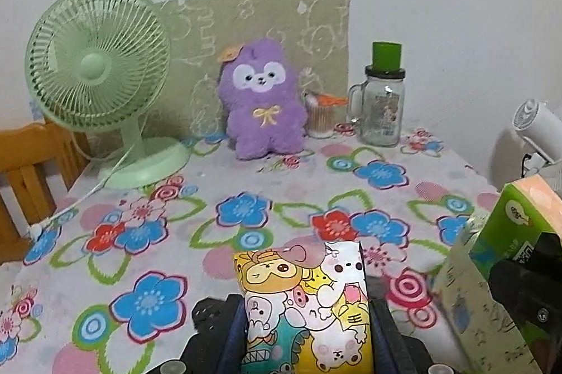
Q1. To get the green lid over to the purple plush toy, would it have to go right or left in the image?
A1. Left.

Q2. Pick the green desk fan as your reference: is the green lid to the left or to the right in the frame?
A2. Right.

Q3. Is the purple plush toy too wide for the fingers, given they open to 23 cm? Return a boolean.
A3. False

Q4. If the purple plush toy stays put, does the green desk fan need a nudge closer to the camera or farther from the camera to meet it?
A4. Farther.

